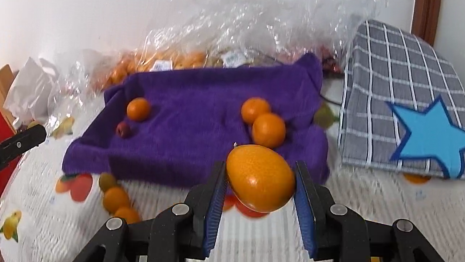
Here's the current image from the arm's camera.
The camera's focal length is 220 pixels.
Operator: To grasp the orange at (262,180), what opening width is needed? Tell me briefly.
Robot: Best guess: 1.1 inches.
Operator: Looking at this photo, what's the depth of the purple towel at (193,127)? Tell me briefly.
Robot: Approximately 12.3 inches.
